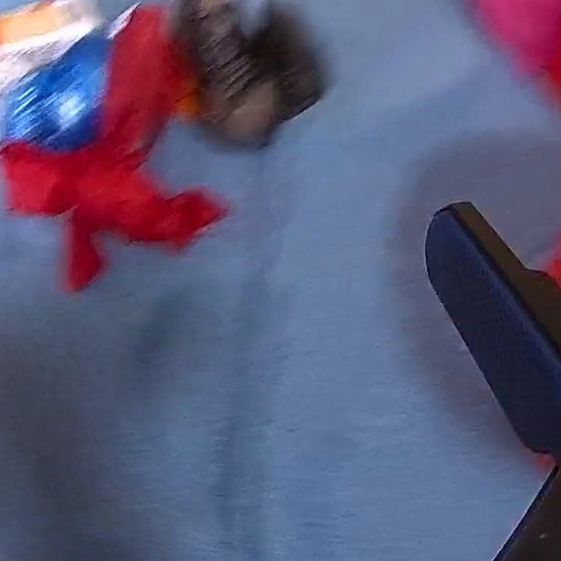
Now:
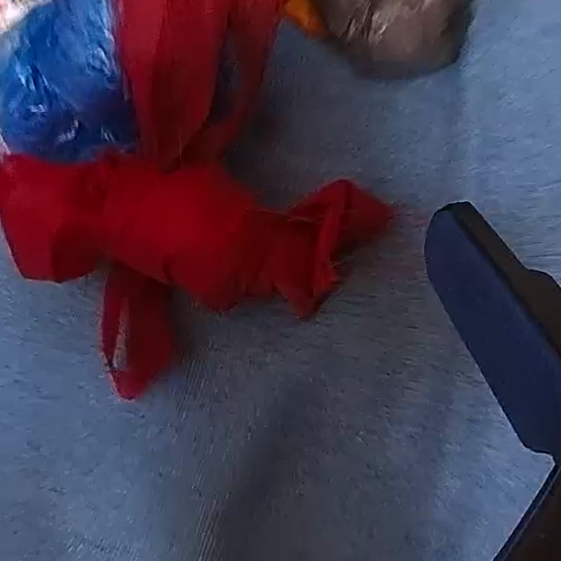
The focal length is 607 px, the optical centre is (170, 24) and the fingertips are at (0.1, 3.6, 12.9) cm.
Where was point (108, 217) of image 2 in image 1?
[77, 185]
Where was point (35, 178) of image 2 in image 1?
[31, 158]
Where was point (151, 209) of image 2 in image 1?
[101, 186]
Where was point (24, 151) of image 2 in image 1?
[23, 142]
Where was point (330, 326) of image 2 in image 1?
[190, 260]
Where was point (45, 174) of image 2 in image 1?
[37, 157]
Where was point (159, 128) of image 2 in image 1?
[111, 144]
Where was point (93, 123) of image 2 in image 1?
[72, 135]
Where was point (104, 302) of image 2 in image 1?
[65, 234]
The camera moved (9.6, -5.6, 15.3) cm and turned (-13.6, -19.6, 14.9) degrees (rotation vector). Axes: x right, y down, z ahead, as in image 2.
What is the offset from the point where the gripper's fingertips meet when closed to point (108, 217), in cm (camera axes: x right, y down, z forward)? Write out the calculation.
Same point in image 1: (77, 185)
Lens distortion: small
Corrected for the turn = (77, 185) rotated by (13.6, 19.6, -14.9) degrees = (310, 30)
Disparity in x = 310 - 108 = 202 px
Pixels from centre = 310 - 170 = 140 px
Depth = (focal length × move right - pixels from centre × move ahead) / disparity = (607 × 9.6 - 140 × 15.3) / 202 = (5827.2 - 2142) / 202 = 3685.2 / 202 = 18.2 cm
Right of the camera ≈ -1.9 cm
Down from the camera ≈ 6.0 cm
From the fingertips = (right, down, depth) - fingertips = (-1.9, 6.0, 18.2) - (0.1, 3.6, 12.9) = (-2.0, 2.4, 5.3) cm
Between the fingers? no
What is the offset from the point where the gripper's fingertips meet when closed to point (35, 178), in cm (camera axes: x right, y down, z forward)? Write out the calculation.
Same point in image 1: (31, 158)
Lens distortion: small
Corrected for the turn = (31, 158) rotated by (13.6, 19.6, -14.9) degrees = (260, 15)
Disparity in x = 260 - 35 = 225 px
Pixels from centre = 260 - 170 = 90 px
Depth = (focal length × move right - pixels from centre × move ahead) / disparity = (607 × 9.6 - 90 × 15.3) / 225 = (5827.2 - 1377) / 225 = 4450.2 / 225 = 19.8 cm
Right of the camera ≈ -4.6 cm
Down from the camera ≈ 5.2 cm
From the fingertips = (right, down, depth) - fingertips = (-4.6, 5.2, 19.8) - (0.1, 3.6, 12.9) = (-4.7, 1.6, 6.9) cm
Between the fingers? no
